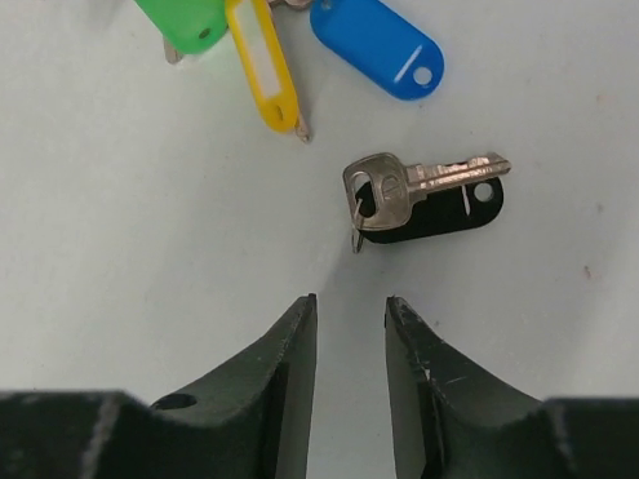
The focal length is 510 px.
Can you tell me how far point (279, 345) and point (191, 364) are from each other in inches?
3.29

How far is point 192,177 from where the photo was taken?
18.2 cm

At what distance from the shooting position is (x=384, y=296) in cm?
16.9

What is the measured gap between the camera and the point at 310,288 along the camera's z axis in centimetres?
17.3

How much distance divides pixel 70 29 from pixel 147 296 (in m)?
0.104

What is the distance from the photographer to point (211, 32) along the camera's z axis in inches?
7.02

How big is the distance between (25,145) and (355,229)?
0.417 ft

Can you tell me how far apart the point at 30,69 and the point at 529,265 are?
19.4cm

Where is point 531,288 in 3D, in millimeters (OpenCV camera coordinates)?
(70, 16, 161)

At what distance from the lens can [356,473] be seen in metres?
0.166

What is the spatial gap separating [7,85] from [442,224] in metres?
0.169

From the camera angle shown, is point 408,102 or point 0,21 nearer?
point 408,102

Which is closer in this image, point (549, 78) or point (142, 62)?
point (549, 78)

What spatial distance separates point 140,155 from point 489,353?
140 millimetres

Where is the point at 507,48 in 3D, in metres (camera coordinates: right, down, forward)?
(0.064, -0.065, 0.169)

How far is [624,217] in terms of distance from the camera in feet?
0.518

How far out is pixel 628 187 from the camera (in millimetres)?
158

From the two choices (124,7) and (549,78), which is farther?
(124,7)

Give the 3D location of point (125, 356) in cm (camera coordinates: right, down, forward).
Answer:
(-6.8, 4.2, 18.2)

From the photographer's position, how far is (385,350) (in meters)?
0.162

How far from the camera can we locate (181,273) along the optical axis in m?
0.180
